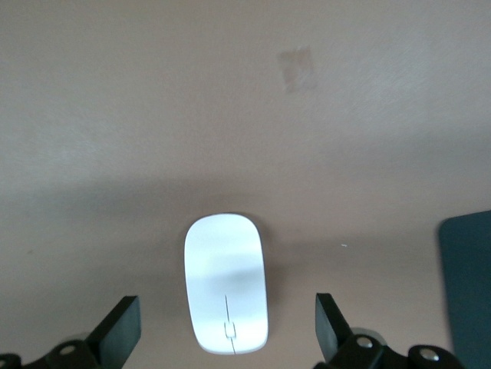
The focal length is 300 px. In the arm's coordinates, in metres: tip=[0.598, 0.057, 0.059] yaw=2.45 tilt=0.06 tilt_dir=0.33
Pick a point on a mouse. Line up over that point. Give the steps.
Mouse: pixel (226, 285)
Where the gripper would land: (237, 257)
Error right in the picture: about -0.009 m
Error up in the picture: about -0.023 m
Picture right, in the arm's axes = (cos(yaw), sin(yaw)) = (cos(2.45), sin(2.45)) = (-0.770, 0.638)
Picture up, in the arm's axes = (-sin(yaw), cos(yaw)) = (-0.638, -0.770)
Move = error right * picture right + error up * picture up = -0.009 * (-0.770, 0.638) + (-0.023) * (-0.638, -0.770) = (0.022, 0.012) m
New position = tip + move = (0.598, 0.057) + (0.022, 0.012) = (0.620, 0.069) m
Distance to move = sqrt(0.022^2 + 0.012^2) = 0.025 m
Lined up before moving (within 0.02 m)? 0.025 >= 0.02, so no
